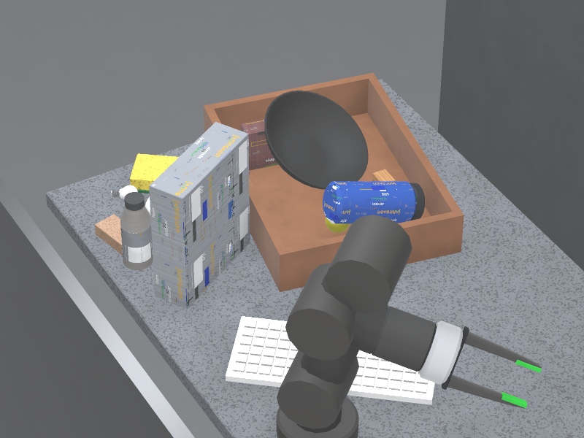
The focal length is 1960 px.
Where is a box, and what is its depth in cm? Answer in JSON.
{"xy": [200, 214], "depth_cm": 289.7}
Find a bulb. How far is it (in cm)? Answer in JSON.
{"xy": [123, 191], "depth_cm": 315.3}
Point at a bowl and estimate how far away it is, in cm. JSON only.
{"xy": [314, 139], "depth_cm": 319.9}
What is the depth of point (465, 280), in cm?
302.1
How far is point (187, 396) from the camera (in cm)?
383.3
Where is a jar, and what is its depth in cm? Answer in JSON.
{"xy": [373, 201], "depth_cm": 303.5}
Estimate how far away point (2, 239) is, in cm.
250.2
